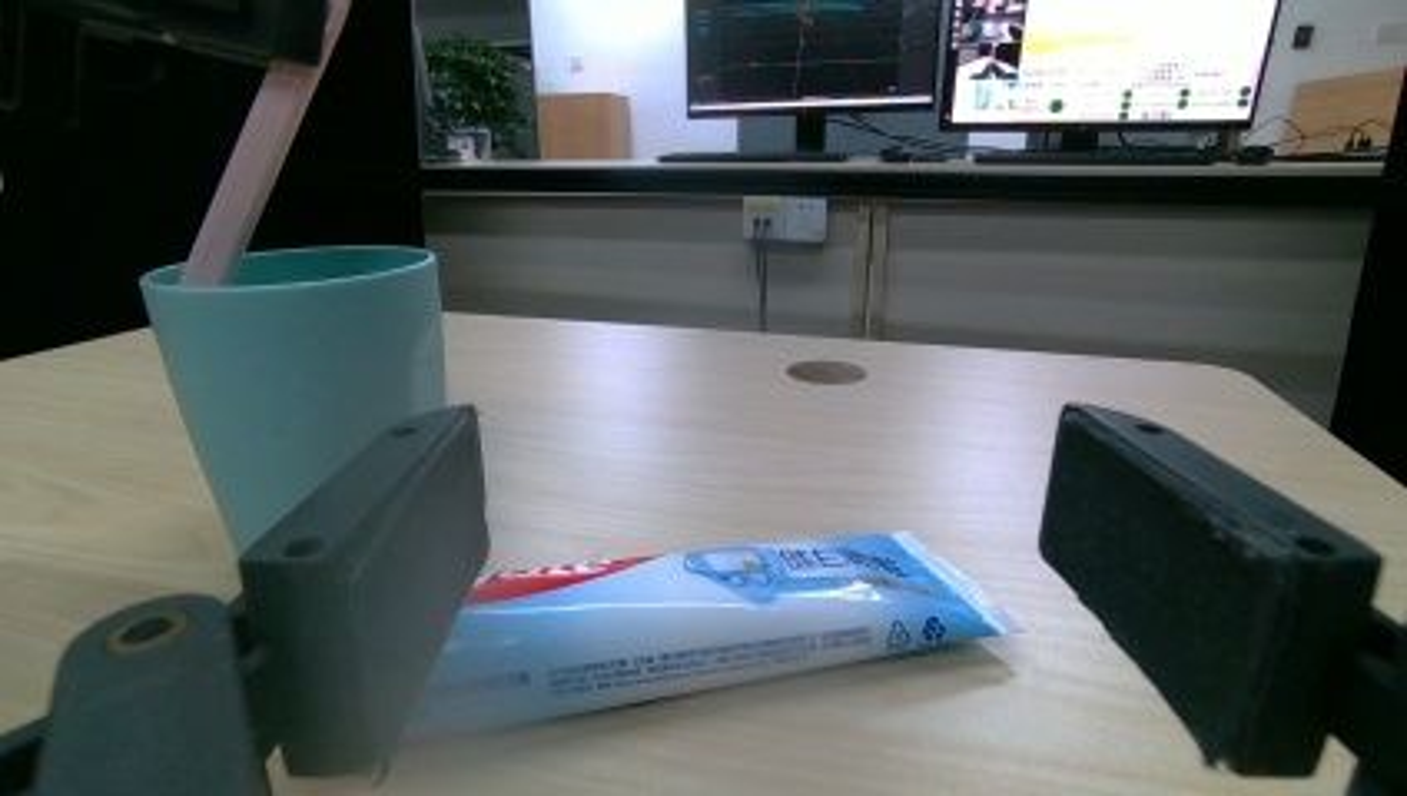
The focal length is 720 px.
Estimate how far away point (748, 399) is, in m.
0.404
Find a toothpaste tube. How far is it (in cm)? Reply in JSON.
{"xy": [582, 638], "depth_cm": 17.3}
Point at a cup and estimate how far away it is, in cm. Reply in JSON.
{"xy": [300, 346], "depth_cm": 20.5}
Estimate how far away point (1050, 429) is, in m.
0.357
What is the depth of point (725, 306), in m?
1.539
